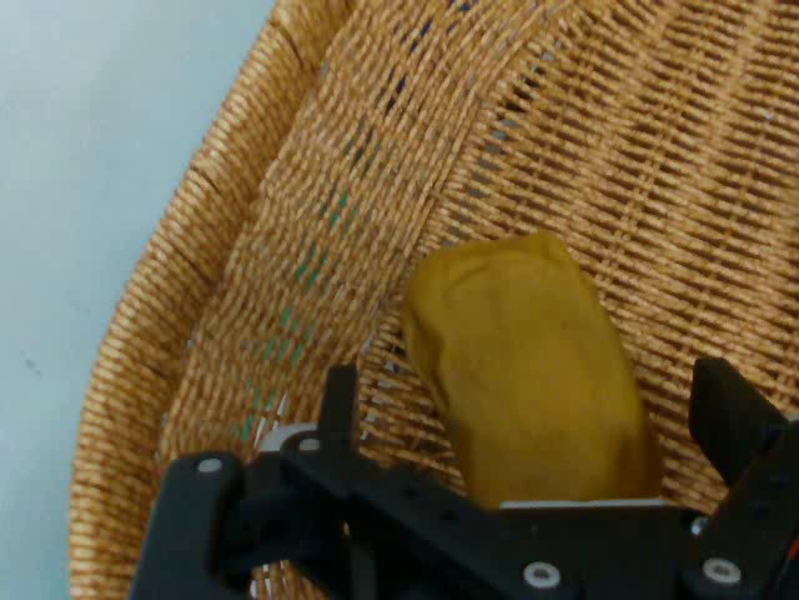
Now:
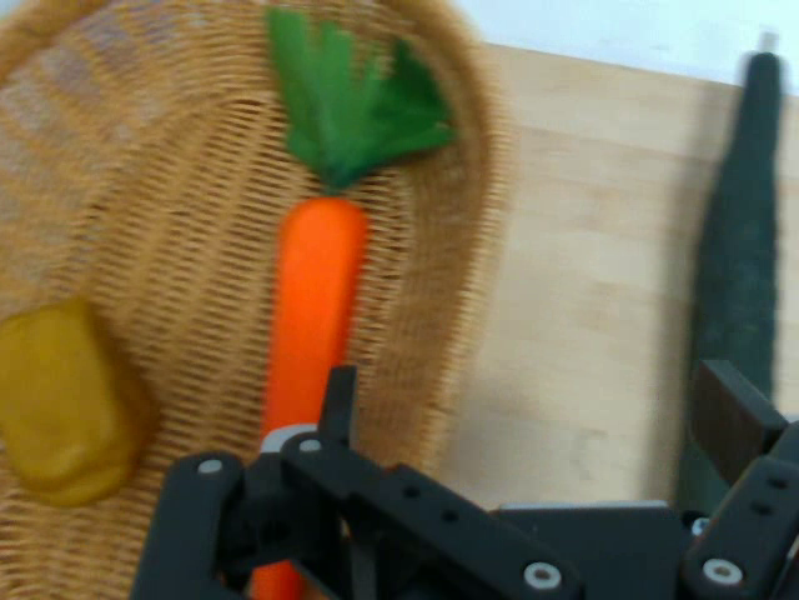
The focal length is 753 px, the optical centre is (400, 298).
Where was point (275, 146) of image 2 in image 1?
[792, 41]
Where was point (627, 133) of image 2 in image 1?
out of view
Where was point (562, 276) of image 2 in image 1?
out of view
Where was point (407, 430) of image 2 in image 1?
out of view
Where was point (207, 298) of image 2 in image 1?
[690, 261]
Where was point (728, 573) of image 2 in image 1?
on the gripper
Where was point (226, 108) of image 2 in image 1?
out of view
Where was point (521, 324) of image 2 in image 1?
out of view
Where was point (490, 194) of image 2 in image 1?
out of view
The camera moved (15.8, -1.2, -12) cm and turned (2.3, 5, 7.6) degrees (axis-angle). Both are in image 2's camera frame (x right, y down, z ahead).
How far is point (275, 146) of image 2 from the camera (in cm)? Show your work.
In image 1: (792, 41)
Lens distortion: small
Without the rotation = (792, 41) rotated by (-2.3, -5, -7.6) degrees = (675, 41)
Disparity in x = 675 − 275 = 400 px
Pixels from centre = 675 − 400 = 275 px
Depth = (focal length × move right − pixels from centre × move ahead) / disparity = (753 × 15.8 − 275 × (-12)) / 400 = (11897.4 − (-3300)) / 400 = 15197.4 / 400 = 38.0 cm
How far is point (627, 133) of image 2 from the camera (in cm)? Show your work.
In image 1: out of view, so can't triangulate
Depth ≈ 37.0 cm
